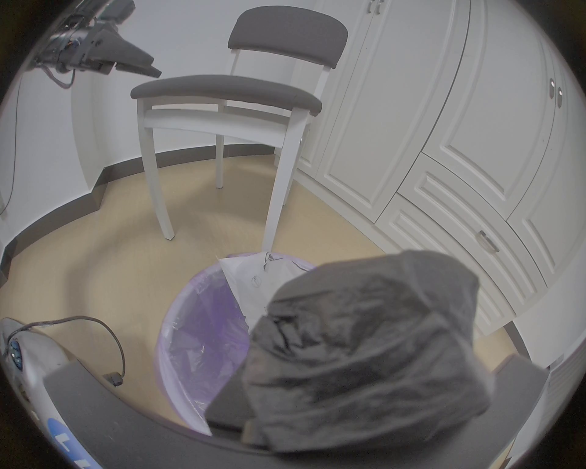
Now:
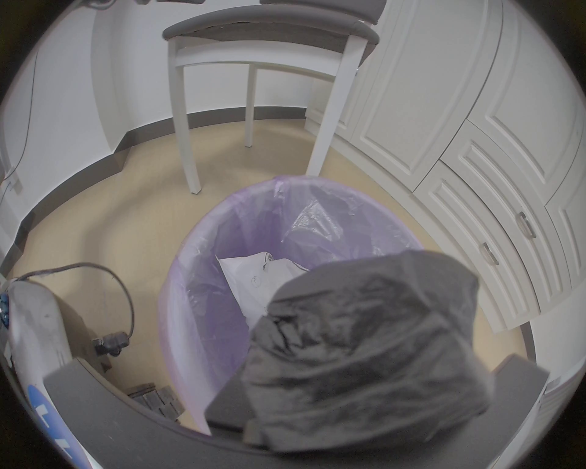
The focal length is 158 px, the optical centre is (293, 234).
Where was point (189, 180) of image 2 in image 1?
[162, 228]
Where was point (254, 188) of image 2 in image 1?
[210, 269]
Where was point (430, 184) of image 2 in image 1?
[389, 215]
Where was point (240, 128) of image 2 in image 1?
[211, 167]
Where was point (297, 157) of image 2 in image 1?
[265, 197]
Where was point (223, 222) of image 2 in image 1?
[188, 300]
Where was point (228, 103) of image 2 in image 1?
[201, 141]
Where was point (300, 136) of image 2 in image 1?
[269, 173]
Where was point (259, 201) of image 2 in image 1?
[215, 278]
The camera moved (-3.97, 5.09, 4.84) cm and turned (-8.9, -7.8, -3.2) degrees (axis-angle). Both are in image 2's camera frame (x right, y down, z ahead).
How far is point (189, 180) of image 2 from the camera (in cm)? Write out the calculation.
In image 1: (162, 228)
Lens distortion: too large to triangulate
Depth ≈ 39.9 cm
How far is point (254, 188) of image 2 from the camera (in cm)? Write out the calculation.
In image 1: (210, 269)
Lens distortion: too large to triangulate
Depth ≈ 14.2 cm
